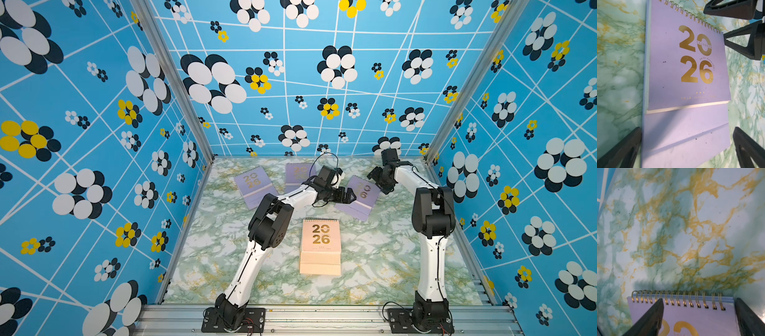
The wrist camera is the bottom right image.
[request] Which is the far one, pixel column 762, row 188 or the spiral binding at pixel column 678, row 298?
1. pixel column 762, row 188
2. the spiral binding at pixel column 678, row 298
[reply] 2
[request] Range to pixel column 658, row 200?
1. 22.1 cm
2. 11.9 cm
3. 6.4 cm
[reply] 2
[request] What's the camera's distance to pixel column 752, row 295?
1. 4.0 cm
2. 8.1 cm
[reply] 2
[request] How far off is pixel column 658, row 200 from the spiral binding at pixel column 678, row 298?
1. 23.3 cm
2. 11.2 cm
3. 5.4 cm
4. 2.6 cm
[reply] 2
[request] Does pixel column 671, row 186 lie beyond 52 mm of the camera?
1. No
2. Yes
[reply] 2
